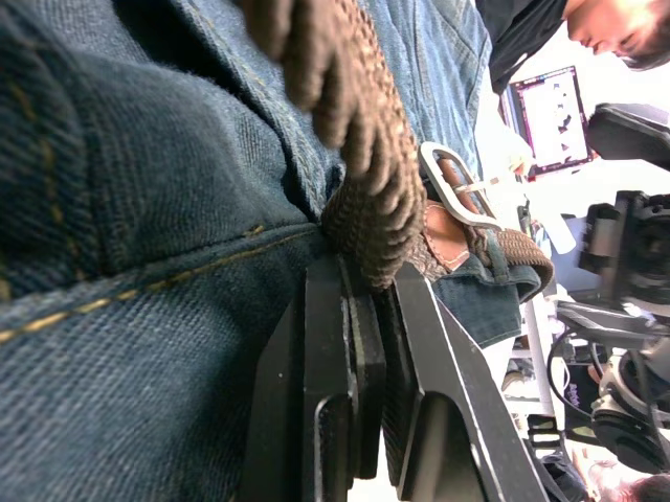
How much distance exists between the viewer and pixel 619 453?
0.33 metres

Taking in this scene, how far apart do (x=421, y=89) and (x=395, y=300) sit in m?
0.19

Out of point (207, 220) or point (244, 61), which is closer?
point (207, 220)

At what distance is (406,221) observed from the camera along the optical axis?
0.07 m

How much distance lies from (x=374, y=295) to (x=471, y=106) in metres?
0.32

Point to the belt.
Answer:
(360,199)

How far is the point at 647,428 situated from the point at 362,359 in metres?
0.35

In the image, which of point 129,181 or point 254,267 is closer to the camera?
point 129,181

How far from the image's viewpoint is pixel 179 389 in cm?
6.9

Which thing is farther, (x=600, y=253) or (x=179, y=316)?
(x=600, y=253)

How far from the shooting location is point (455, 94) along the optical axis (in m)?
0.31

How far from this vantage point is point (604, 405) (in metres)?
0.33

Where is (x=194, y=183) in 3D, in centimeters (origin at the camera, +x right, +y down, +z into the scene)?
(-2.4, -1.2, 7.1)

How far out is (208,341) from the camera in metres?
0.07

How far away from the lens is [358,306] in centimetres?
7.0

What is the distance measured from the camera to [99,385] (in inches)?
2.36

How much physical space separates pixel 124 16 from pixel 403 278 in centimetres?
7.2

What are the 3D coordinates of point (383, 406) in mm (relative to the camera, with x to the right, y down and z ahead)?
(8, 24, 65)
